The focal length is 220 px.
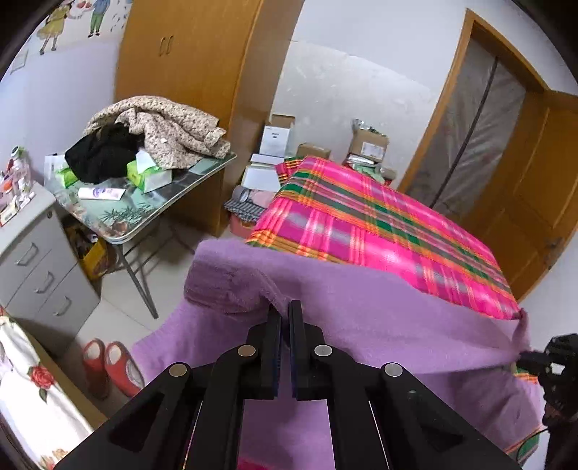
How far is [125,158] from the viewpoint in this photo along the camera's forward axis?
1.625 ft

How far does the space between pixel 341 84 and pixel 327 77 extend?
89mm

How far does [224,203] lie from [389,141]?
3.491ft

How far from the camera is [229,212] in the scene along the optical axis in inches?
49.45

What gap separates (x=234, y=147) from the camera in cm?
97.7

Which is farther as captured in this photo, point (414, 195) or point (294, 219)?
point (414, 195)

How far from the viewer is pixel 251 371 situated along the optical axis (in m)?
0.068

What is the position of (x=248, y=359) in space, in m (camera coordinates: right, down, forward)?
(-0.014, 0.039, 0.070)

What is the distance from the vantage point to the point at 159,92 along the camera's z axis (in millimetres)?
724

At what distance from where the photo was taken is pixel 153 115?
1.761 ft

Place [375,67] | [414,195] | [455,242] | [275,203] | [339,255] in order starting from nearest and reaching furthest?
[339,255]
[275,203]
[455,242]
[375,67]
[414,195]

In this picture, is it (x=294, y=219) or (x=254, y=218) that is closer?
(x=294, y=219)

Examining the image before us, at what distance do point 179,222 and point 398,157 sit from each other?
4.710 feet

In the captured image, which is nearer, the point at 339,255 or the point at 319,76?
the point at 339,255

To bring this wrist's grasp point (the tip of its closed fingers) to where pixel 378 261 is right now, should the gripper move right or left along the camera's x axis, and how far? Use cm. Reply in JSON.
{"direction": "right", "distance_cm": 14.5}

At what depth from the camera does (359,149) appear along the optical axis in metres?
1.138

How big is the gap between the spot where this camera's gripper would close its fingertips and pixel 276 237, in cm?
19.0

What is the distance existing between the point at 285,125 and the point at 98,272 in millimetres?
1318

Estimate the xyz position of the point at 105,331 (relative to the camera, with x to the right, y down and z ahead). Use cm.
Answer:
(-78.9, 36.2, 67.0)

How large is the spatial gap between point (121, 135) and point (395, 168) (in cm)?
145.4

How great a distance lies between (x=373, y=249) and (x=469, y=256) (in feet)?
1.272

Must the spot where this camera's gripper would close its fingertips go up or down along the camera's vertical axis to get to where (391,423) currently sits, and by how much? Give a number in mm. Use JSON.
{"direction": "down", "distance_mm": 20}

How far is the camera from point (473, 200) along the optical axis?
1.438 m

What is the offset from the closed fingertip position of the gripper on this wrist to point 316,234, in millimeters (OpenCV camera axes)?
(45, -55, 213)

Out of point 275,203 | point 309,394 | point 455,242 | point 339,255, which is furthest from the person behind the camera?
point 455,242

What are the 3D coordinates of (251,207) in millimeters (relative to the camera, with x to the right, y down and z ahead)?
(-195, -216, 1184)

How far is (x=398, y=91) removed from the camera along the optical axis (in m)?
0.954
